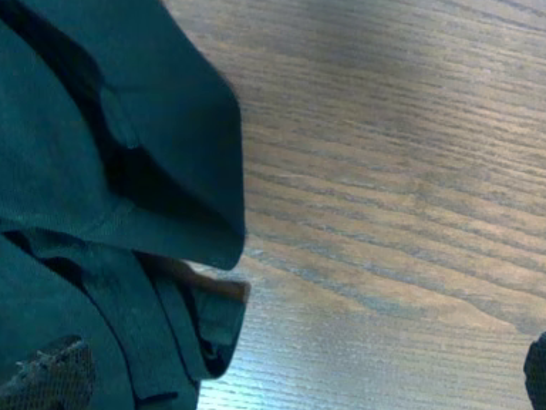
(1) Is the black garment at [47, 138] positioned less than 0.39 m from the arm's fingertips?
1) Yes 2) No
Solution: 1)
